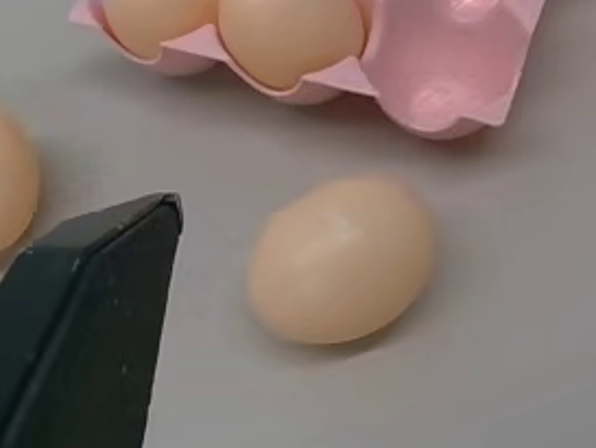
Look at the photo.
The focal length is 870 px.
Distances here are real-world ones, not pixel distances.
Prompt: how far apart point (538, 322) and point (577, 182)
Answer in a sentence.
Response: Point (538, 322) and point (577, 182) are 1.8 inches apart.

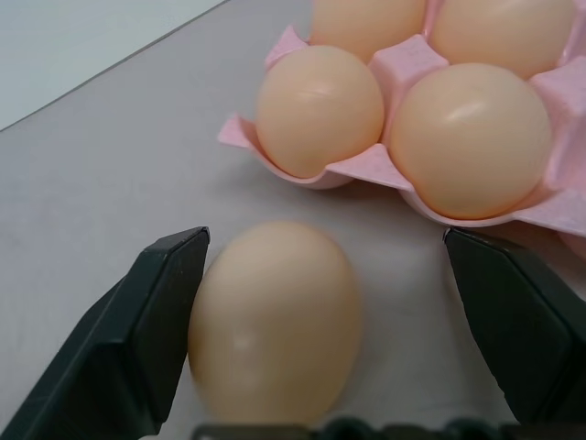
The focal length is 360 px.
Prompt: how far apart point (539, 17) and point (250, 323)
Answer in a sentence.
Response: Point (539, 17) and point (250, 323) are 4.2 inches apart.

